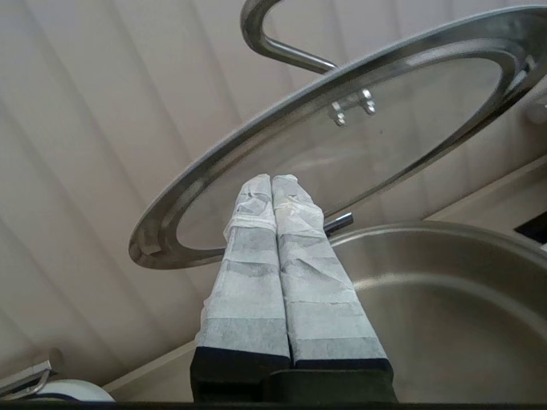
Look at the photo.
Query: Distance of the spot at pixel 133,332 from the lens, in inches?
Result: The camera is 20.4 inches from the spot at pixel 133,332.
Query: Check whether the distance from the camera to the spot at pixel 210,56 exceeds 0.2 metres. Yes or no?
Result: Yes
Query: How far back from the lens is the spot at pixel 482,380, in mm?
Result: Around 366 millimetres.
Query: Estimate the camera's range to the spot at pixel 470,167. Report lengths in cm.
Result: Around 56.5 centimetres.
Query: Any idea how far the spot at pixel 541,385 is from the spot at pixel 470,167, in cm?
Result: About 31.2 centimetres apart.
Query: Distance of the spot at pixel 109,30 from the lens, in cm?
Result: I'd say 35.4 centimetres.
